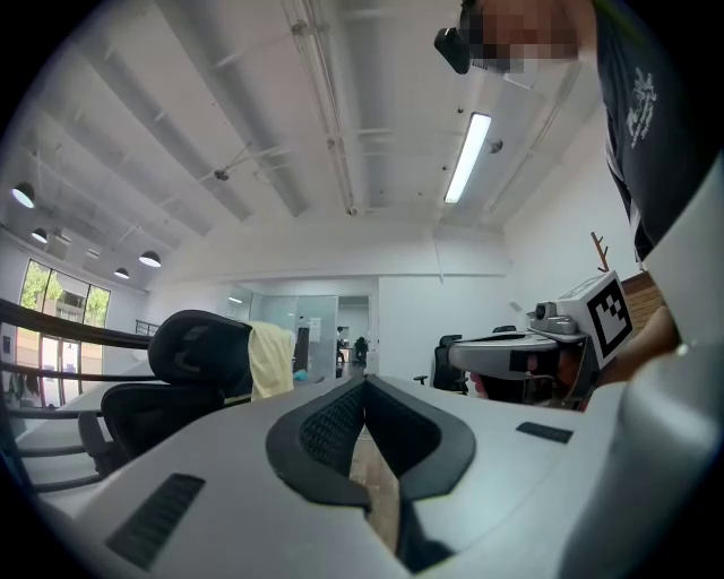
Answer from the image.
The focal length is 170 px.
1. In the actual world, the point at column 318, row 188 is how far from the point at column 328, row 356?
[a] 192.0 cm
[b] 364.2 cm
b
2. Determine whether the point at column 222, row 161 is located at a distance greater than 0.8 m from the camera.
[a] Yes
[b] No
a
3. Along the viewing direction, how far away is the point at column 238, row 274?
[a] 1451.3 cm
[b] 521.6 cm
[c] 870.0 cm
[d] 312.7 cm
d
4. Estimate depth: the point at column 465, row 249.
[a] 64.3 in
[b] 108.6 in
b
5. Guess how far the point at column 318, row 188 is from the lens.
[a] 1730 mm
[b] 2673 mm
b
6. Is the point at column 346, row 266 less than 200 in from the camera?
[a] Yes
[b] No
a
